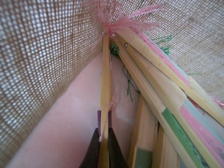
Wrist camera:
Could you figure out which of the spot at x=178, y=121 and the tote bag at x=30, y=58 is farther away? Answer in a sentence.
My answer is the spot at x=178, y=121.
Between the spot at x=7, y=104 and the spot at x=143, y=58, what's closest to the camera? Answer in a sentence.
Pretty sure it's the spot at x=7, y=104.
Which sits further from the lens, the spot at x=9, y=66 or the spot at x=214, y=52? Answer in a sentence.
The spot at x=214, y=52 is deeper.
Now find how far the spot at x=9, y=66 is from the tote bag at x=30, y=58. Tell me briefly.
Around 0.011 meters, point to point.
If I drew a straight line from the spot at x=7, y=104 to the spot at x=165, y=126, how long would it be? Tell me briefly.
approx 0.135 meters
